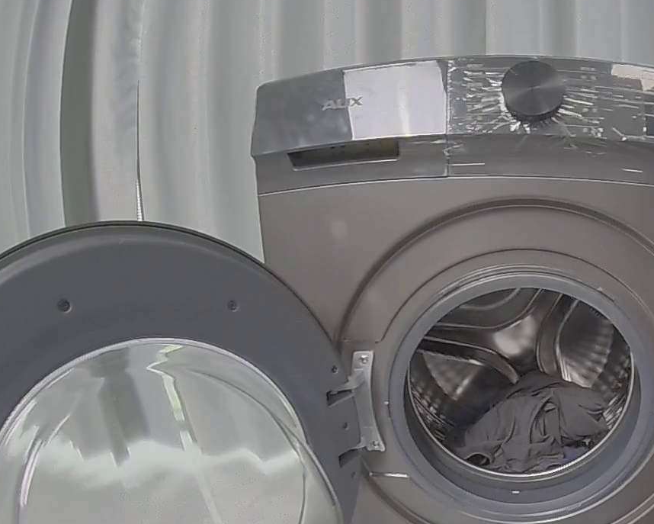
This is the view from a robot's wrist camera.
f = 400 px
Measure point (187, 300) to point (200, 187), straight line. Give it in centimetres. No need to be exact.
Approximately 95 cm.

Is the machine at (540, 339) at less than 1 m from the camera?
Yep.

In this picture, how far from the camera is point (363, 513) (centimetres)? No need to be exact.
Approximately 47 cm.

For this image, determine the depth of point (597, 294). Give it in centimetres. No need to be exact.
Approximately 34 cm.

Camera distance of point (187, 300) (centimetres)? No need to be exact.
Approximately 32 cm.

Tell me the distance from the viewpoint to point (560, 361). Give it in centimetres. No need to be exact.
Approximately 59 cm.

